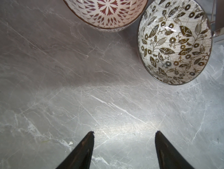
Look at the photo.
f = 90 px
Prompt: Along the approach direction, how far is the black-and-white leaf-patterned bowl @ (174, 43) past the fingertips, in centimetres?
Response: About 12.9 cm.

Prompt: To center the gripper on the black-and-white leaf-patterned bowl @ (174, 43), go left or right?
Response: From what I can see, right.

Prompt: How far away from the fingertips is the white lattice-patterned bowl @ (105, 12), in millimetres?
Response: Something like 173 mm.

